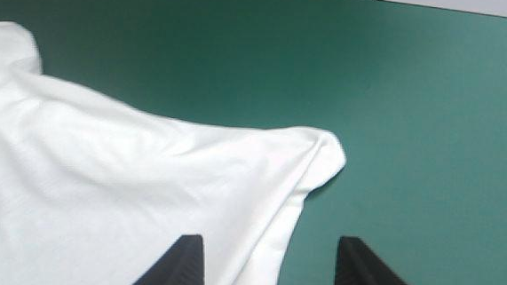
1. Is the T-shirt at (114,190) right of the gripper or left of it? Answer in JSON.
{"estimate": "left"}
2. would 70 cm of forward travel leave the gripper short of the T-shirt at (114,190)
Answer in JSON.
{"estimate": false}
